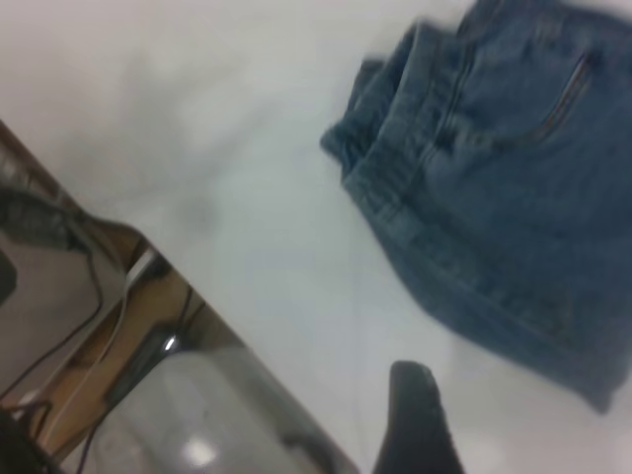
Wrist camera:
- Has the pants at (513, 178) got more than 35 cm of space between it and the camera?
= Yes
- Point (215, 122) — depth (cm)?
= 53
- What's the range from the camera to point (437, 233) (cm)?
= 46
